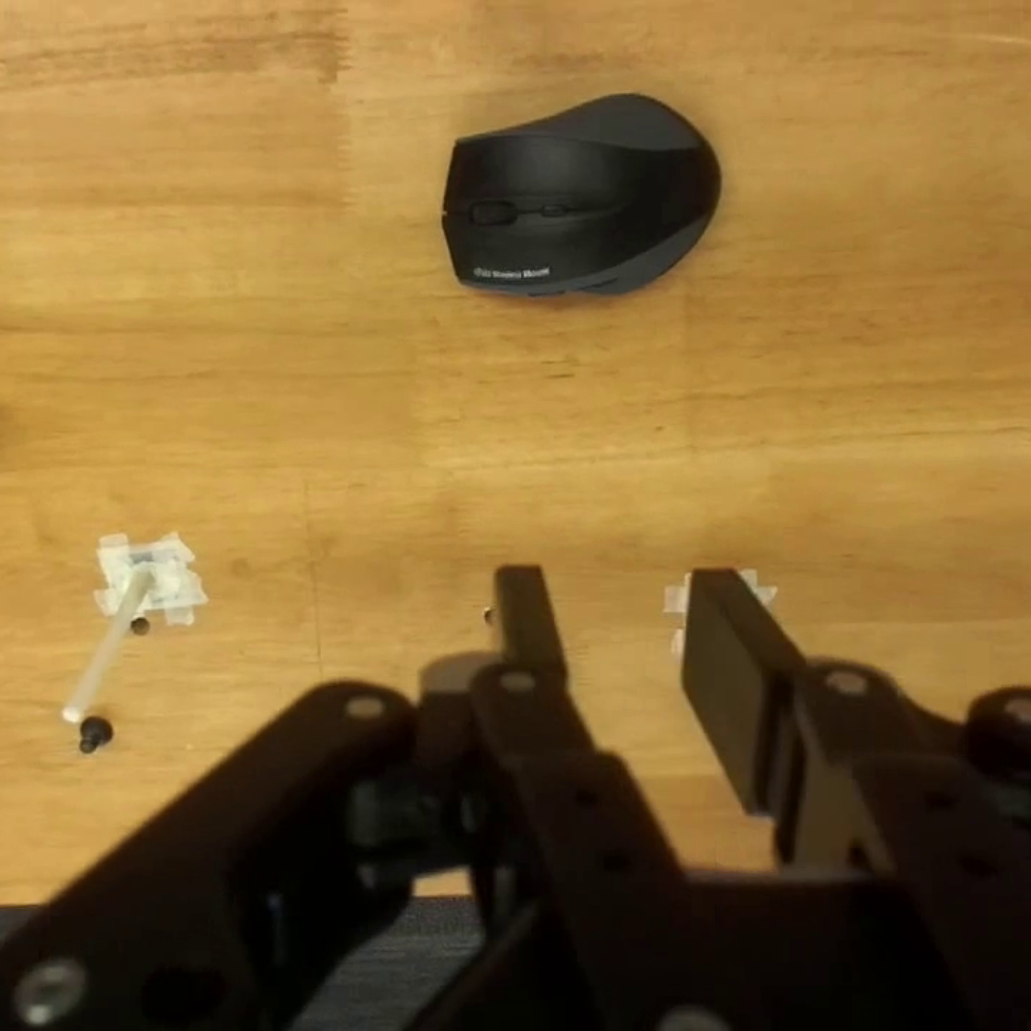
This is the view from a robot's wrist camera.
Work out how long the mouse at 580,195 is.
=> Maybe 0.104 m.
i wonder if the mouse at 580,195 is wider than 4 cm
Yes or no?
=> Yes
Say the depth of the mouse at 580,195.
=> Estimated at 0.378 m.
